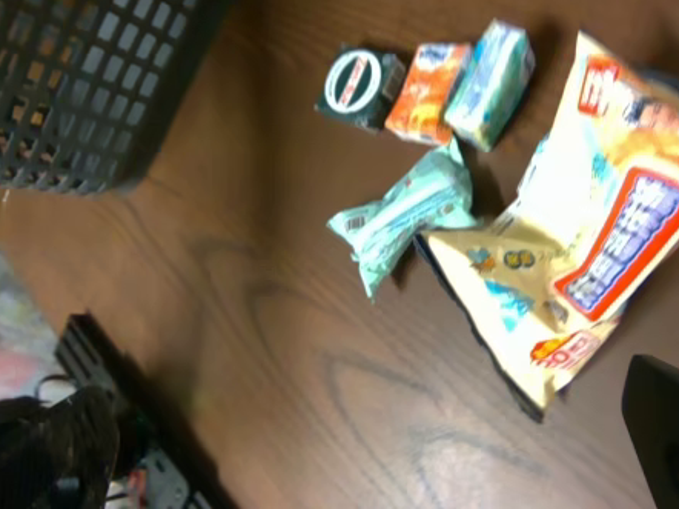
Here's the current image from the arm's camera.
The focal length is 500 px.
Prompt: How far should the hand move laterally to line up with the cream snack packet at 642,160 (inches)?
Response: For the cream snack packet at 642,160: 6.0in right.

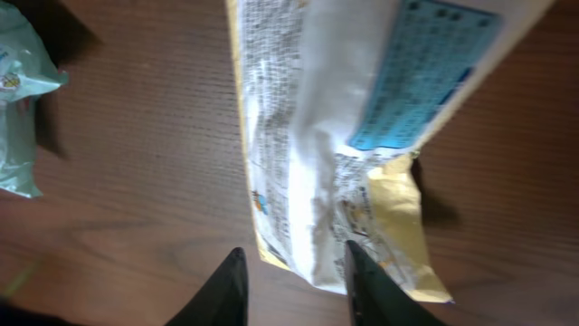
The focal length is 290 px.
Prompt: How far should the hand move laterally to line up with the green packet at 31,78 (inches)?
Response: For the green packet at 31,78: 5.1in left.

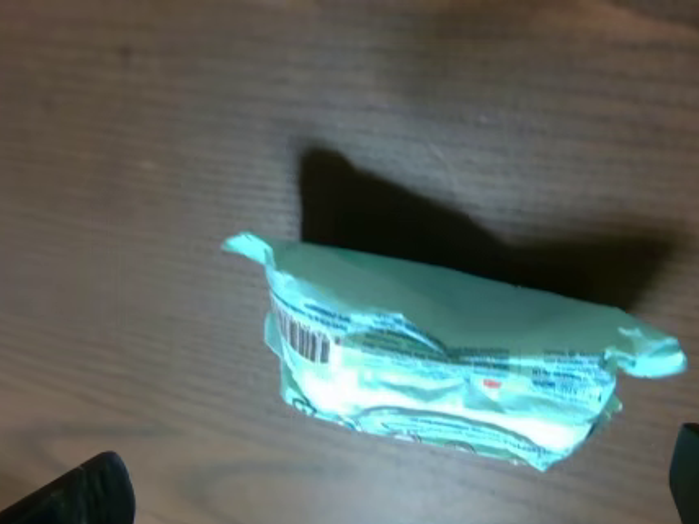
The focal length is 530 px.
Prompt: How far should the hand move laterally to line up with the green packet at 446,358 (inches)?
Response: For the green packet at 446,358: 0.6in right.

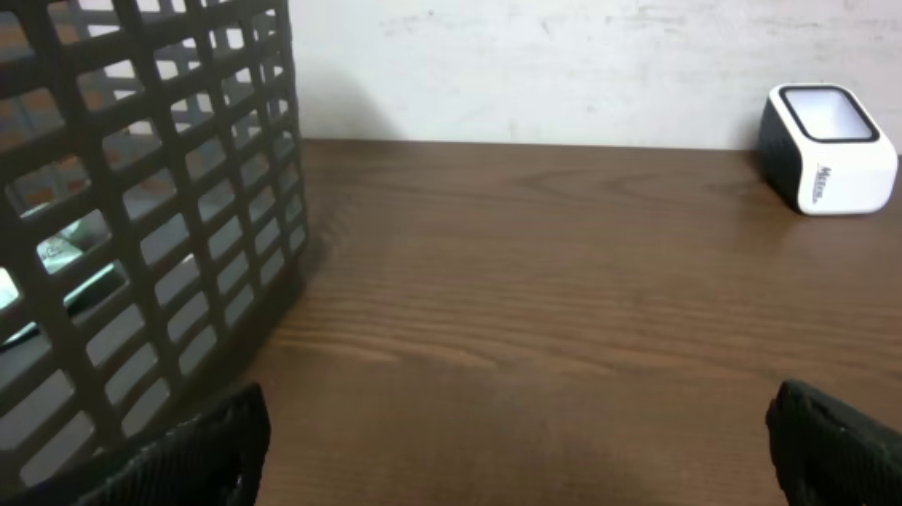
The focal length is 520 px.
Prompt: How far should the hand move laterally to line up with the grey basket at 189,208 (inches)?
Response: For the grey basket at 189,208: 6.0in left.

